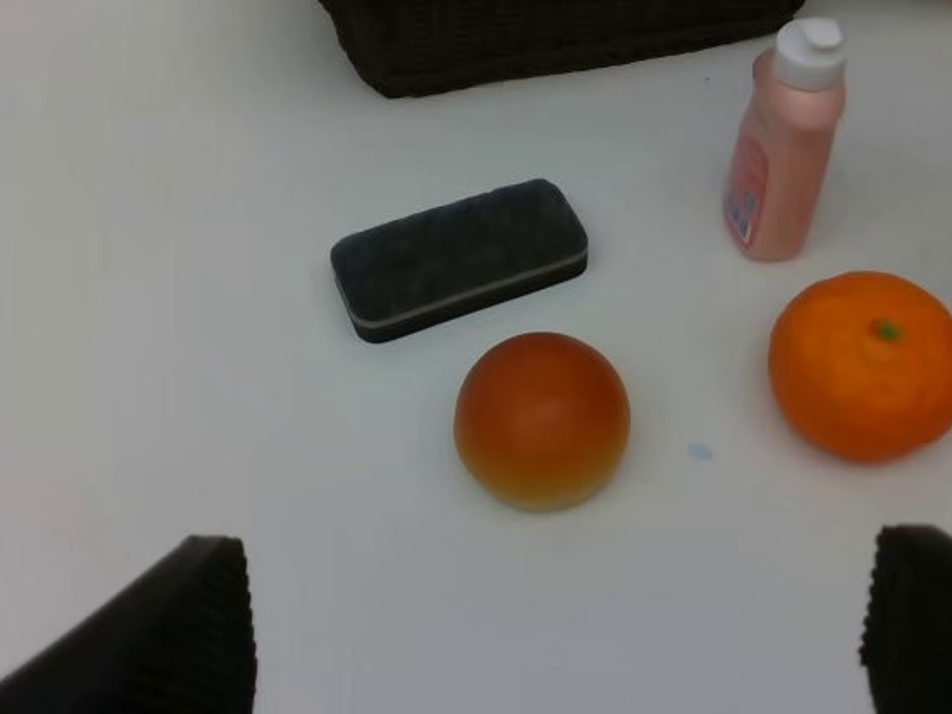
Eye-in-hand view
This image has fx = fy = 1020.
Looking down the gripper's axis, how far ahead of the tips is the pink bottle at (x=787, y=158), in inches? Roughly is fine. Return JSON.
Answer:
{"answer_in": 11}
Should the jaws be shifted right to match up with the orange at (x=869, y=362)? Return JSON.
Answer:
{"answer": true}
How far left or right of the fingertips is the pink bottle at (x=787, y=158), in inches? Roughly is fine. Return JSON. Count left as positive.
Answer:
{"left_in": -4}
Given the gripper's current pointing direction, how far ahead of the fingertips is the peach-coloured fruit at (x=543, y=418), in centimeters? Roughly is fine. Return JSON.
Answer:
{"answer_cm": 20}
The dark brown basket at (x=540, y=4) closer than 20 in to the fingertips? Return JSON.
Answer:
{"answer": true}
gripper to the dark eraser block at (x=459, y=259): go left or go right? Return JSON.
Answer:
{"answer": "left"}
